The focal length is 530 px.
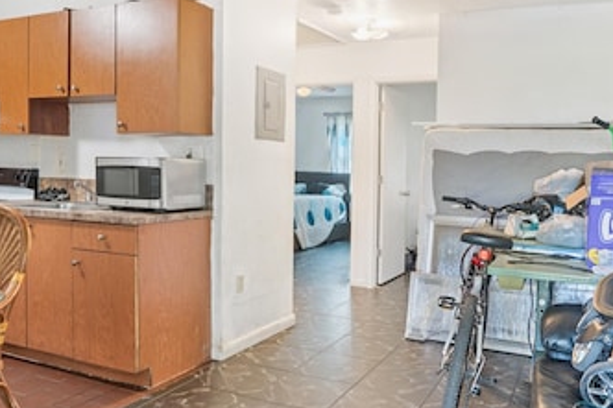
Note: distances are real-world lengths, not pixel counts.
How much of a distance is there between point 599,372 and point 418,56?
12.9ft

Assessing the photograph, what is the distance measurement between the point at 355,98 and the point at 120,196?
9.20 feet

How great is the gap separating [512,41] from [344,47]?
181 cm

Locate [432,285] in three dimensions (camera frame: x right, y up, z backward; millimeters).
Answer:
(906, -569, -3670)

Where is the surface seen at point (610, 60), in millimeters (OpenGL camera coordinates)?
(2247, 1064, -3634)

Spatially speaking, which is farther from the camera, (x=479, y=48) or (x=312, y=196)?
(x=312, y=196)

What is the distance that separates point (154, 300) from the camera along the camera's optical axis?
9.78 ft

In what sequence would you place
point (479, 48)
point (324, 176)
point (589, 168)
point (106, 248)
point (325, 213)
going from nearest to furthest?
1. point (589, 168)
2. point (106, 248)
3. point (479, 48)
4. point (325, 213)
5. point (324, 176)

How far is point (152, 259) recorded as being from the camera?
2953mm

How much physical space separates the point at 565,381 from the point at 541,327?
438mm

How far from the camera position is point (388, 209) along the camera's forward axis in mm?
5414

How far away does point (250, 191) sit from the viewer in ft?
11.5

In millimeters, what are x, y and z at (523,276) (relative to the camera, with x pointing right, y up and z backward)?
(832, -273, -1942)

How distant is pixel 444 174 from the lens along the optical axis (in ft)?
12.8

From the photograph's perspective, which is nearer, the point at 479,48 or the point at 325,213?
the point at 479,48

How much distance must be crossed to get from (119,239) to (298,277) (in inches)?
117

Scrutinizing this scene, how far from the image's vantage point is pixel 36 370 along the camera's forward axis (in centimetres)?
331

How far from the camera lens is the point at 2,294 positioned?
2.11 meters

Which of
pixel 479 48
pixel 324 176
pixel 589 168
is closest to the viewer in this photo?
pixel 589 168

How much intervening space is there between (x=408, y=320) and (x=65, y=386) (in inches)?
83.0

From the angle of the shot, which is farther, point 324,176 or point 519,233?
point 324,176

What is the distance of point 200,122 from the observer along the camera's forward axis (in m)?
3.22

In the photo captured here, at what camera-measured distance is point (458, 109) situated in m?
4.16
